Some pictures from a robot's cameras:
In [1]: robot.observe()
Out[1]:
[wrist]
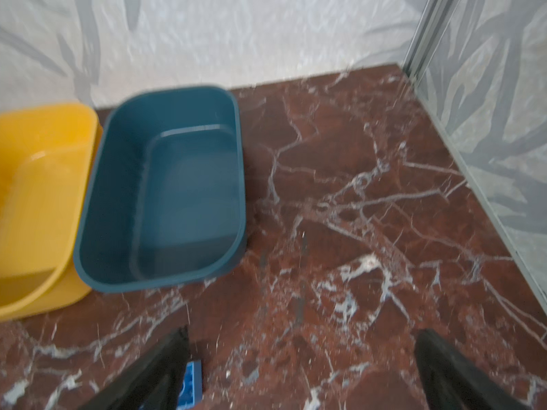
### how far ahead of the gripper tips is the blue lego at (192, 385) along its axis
~6.4 cm.

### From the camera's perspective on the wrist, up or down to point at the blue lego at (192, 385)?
Down.

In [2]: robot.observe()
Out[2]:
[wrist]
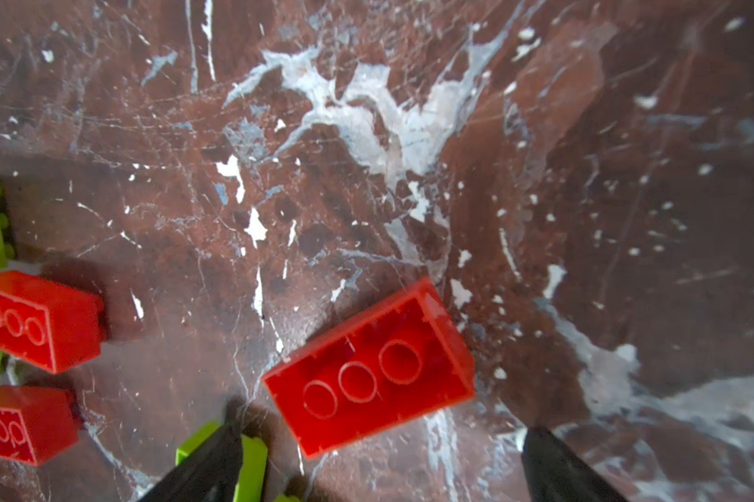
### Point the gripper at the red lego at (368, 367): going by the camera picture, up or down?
Up.

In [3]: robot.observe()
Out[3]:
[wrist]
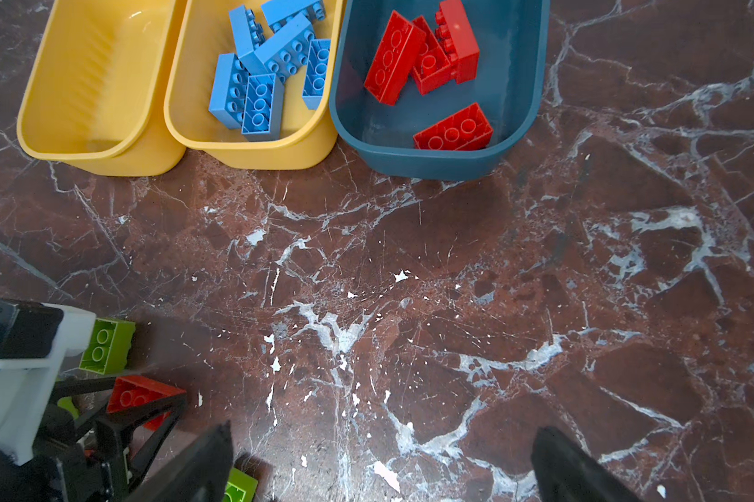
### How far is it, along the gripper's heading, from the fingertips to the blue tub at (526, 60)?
~24.3 cm.

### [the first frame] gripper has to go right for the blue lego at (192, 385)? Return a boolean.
False

